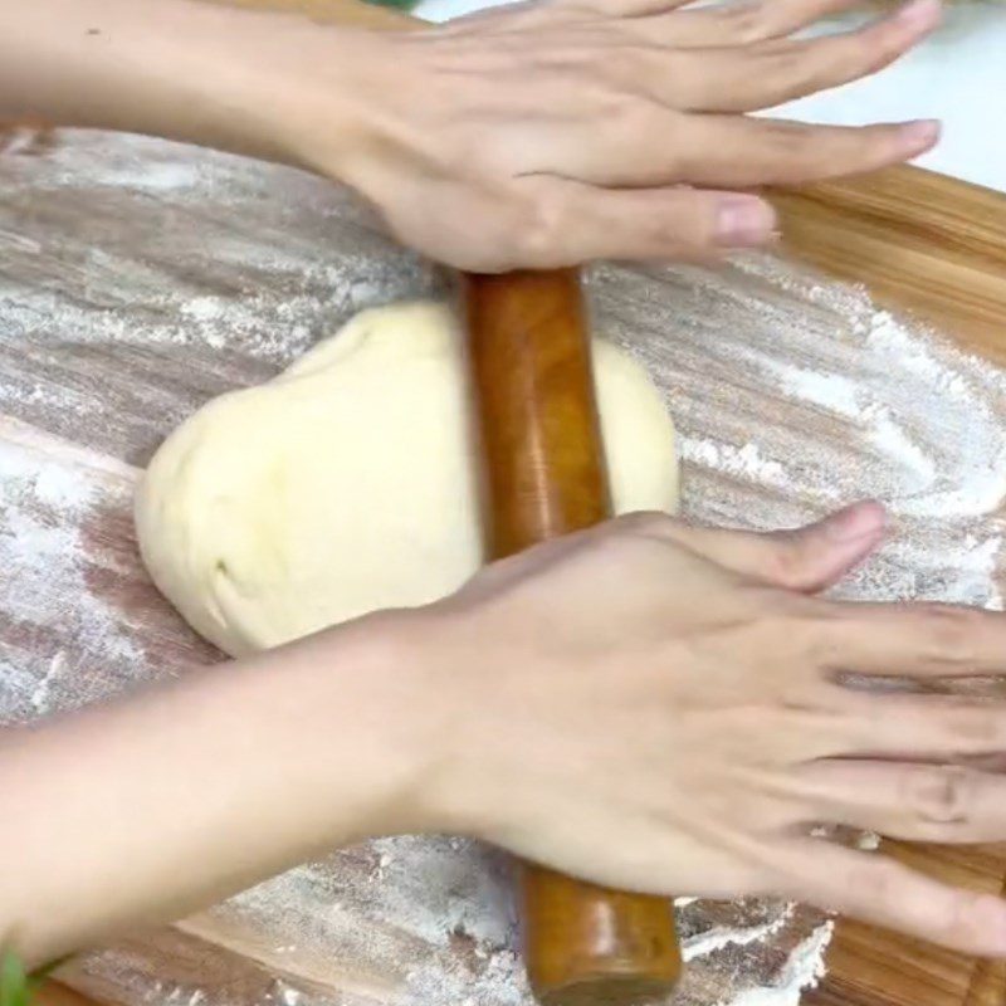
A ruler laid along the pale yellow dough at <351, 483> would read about 0.145 meters.
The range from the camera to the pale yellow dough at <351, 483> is 0.564 meters.
